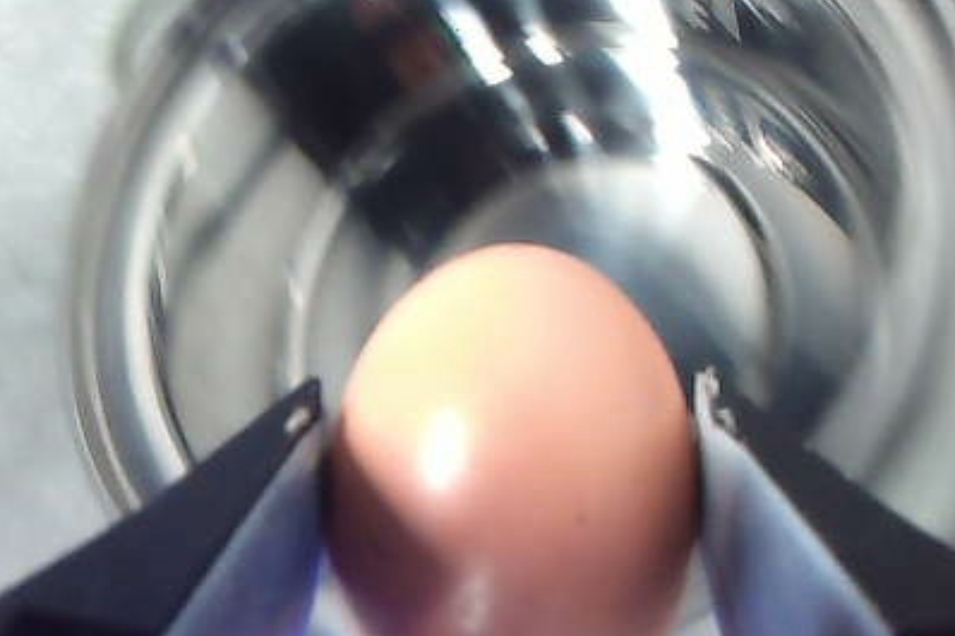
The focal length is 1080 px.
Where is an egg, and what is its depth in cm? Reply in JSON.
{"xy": [512, 452], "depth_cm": 10.7}
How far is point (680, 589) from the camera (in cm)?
11.8
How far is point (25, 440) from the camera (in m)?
0.450
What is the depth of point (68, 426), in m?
0.445
